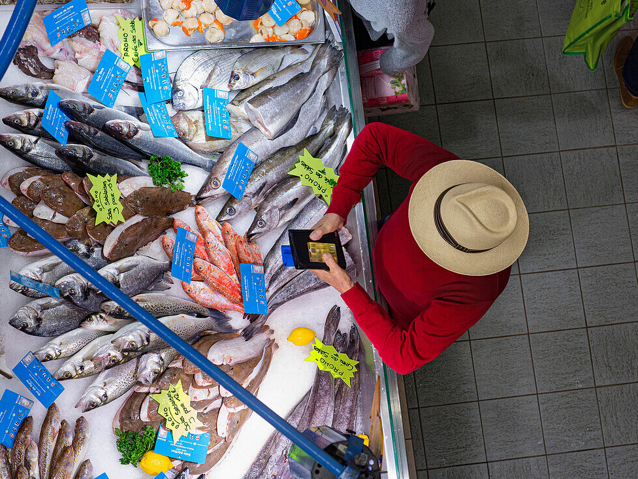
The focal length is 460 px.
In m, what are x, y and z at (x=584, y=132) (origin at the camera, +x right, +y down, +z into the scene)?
(1.97, -0.79, 3.43)

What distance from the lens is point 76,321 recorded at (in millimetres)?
1864

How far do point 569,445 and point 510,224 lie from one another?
2.50 meters

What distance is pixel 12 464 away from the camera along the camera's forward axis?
1752 mm

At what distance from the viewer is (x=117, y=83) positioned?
2.04m

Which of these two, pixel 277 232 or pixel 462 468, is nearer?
pixel 277 232

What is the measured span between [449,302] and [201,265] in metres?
1.01

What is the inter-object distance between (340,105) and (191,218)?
851mm

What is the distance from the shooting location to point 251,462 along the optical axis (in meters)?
1.85

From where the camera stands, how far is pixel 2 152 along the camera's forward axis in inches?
76.5

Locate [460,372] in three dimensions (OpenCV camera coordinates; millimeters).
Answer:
(963, 905, 3168)

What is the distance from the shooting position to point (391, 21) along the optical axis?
1.80 meters

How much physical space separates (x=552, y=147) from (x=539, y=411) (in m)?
1.87

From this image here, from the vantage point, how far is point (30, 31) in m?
2.02

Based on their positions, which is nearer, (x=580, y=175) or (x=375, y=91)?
(x=375, y=91)

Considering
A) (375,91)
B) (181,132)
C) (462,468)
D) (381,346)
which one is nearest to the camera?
(381,346)

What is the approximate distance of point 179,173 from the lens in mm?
2001

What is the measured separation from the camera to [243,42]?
2114mm

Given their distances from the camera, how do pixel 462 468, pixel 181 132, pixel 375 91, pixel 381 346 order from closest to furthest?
pixel 381 346 → pixel 181 132 → pixel 375 91 → pixel 462 468

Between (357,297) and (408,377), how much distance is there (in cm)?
164

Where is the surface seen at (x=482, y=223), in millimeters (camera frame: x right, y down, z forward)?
(491, -49, 1396)

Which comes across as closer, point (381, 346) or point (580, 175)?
point (381, 346)

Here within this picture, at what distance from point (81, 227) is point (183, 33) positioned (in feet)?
3.15
